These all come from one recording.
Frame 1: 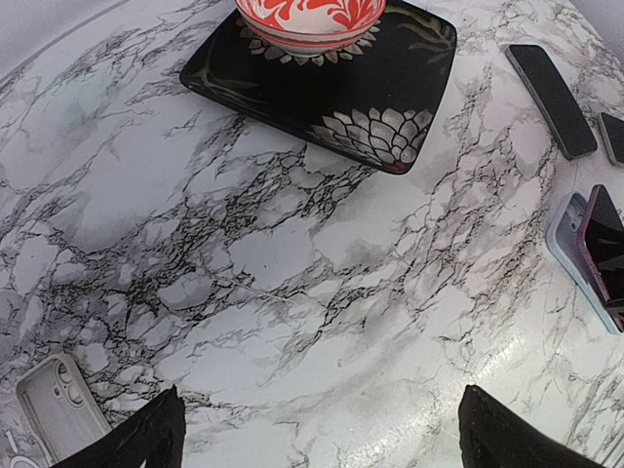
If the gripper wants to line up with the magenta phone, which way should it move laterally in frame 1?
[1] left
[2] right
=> 2
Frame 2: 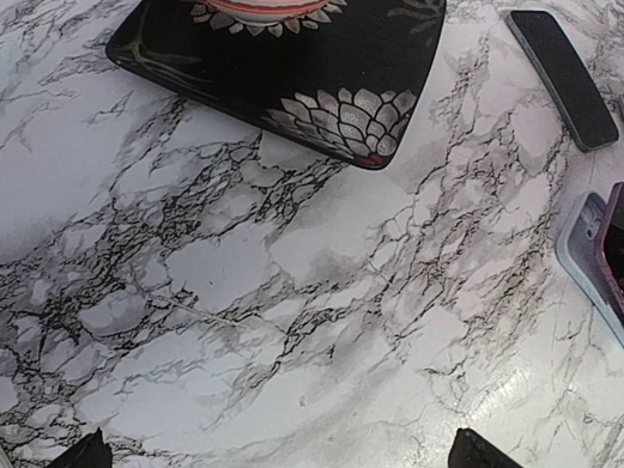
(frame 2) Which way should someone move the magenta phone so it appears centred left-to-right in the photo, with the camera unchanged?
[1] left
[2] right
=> 1
